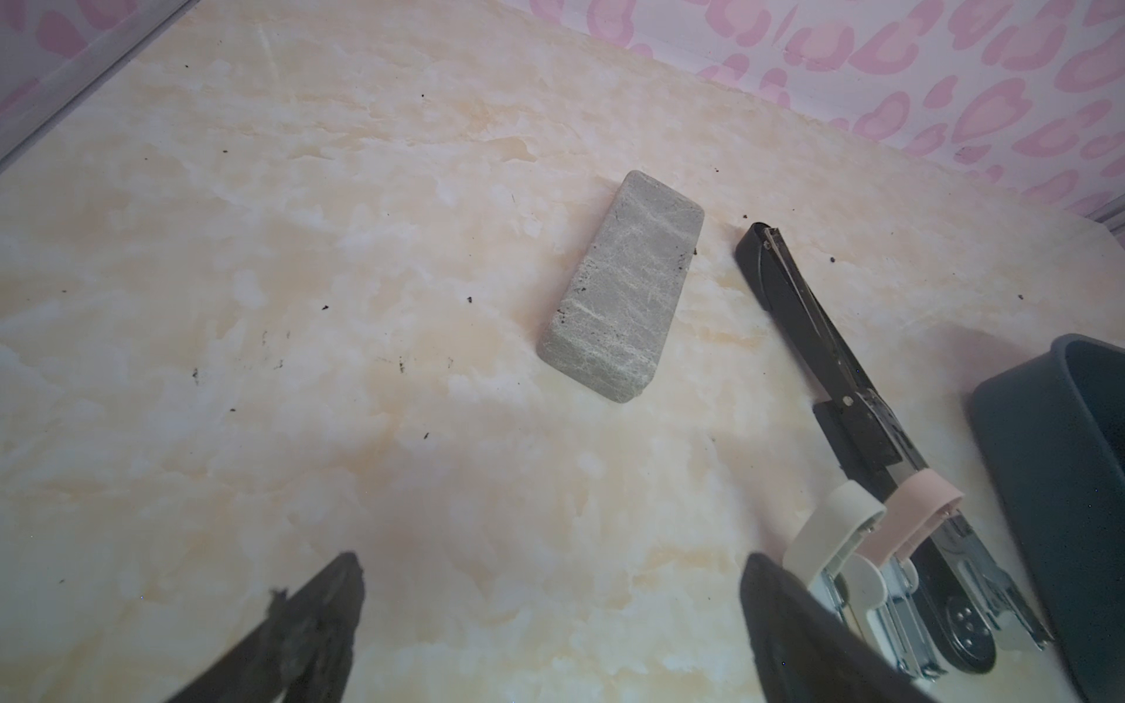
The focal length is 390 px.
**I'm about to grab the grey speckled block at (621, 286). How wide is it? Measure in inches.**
Roughly 2.5 in.

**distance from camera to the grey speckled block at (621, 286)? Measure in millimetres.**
Roughly 239 mm.

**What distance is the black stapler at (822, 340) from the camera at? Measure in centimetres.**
Roughly 27.4 cm.

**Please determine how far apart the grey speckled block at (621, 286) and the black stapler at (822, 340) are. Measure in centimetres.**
Roughly 15.4 cm.

